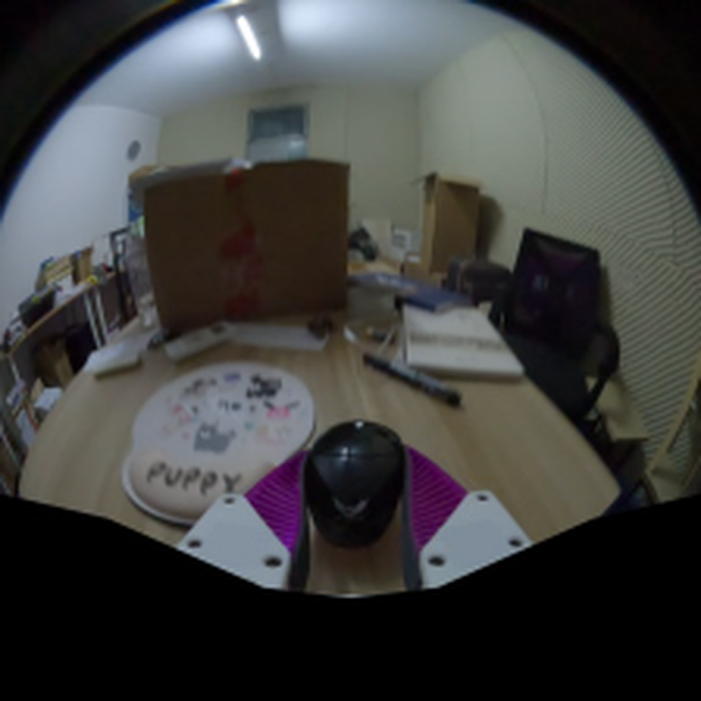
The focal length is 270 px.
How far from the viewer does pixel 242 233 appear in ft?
1.48

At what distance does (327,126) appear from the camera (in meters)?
2.80

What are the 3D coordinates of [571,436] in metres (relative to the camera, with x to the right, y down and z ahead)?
(0.265, 0.104, 0.233)

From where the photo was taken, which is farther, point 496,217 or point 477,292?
point 496,217

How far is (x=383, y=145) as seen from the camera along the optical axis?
9.859ft

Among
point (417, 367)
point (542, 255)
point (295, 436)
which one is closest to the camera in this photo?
point (295, 436)

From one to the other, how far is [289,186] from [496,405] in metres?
0.49

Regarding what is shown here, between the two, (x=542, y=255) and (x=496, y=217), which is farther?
(x=496, y=217)

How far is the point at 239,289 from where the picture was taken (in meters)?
0.50

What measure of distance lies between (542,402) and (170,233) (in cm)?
68.1

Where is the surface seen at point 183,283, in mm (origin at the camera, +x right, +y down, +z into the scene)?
(-334, -132, 458)

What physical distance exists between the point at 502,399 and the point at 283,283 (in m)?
0.44

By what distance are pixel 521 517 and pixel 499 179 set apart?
91.55 inches

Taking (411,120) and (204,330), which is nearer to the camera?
(204,330)

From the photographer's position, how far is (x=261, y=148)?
2850mm

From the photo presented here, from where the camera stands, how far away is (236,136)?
8.728 ft

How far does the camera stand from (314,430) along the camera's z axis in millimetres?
273

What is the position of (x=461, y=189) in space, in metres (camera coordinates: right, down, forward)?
(0.854, -1.238, 1.719)

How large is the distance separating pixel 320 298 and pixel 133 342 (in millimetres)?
443

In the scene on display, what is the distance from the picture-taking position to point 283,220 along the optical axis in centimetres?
46.3

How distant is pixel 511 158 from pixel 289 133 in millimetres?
2939

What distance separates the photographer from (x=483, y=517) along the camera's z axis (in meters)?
0.08

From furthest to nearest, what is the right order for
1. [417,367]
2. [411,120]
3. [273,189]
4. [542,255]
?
[411,120] > [542,255] > [273,189] > [417,367]
